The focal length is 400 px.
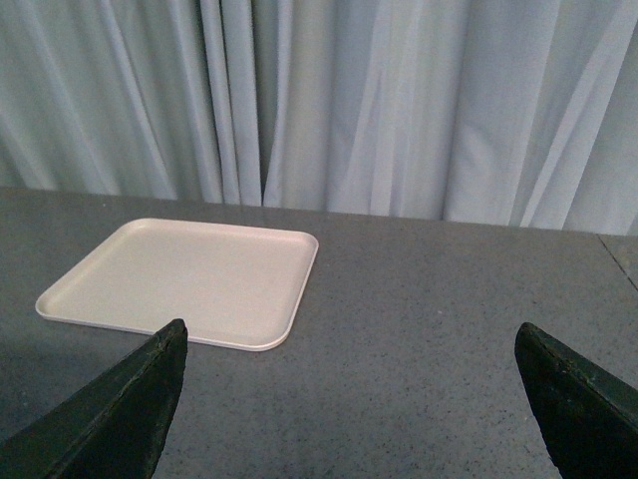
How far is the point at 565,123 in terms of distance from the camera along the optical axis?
0.492 m

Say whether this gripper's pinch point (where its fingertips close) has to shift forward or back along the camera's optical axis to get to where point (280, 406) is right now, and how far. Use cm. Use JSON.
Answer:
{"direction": "forward", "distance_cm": 25.8}

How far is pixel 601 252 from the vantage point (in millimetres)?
561

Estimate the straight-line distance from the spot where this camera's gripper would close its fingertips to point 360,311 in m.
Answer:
0.369

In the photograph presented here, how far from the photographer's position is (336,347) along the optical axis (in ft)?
1.368

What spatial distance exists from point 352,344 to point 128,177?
55.6 cm

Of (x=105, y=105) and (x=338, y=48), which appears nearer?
(x=338, y=48)

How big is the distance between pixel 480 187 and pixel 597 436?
1.808 ft

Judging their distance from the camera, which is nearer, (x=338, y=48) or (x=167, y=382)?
(x=167, y=382)

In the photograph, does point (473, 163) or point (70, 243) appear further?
point (70, 243)

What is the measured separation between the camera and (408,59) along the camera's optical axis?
0.506 m

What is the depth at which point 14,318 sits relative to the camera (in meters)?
0.461

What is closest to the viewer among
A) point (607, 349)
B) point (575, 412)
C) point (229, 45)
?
point (575, 412)

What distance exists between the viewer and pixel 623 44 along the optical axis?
0.431 metres

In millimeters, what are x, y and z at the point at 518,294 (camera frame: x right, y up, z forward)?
(244, -62, 484)

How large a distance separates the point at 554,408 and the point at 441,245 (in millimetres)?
516

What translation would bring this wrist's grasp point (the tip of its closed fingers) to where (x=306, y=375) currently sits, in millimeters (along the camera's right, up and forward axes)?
(-20, -106, 286)

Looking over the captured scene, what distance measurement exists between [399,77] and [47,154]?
2.178 feet

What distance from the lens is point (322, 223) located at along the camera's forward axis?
0.648 m

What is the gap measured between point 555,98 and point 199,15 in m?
0.475

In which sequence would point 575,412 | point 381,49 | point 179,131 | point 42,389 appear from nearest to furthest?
point 575,412, point 42,389, point 381,49, point 179,131

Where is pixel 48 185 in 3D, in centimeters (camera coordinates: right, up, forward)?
(-53.7, 11.7, 77.9)

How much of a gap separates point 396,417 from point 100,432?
1.061ft

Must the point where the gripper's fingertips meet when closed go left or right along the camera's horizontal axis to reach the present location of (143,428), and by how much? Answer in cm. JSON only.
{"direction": "left", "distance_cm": 4.3}

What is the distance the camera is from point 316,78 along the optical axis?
564 mm

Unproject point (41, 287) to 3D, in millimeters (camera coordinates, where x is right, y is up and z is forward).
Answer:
(-361, -57, 510)

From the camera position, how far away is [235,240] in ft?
1.967
